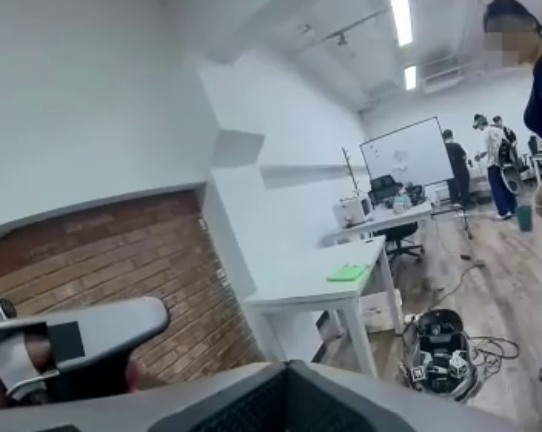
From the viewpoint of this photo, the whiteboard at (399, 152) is 2921 mm away.
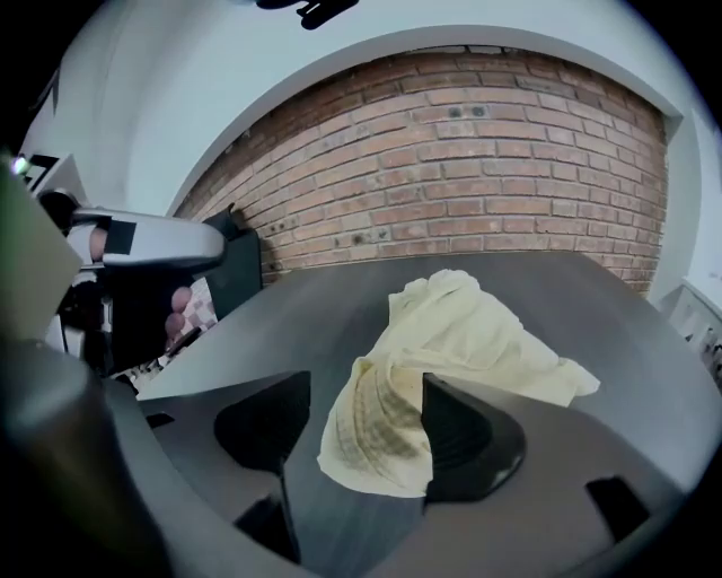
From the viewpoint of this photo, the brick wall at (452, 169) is 388 mm away.
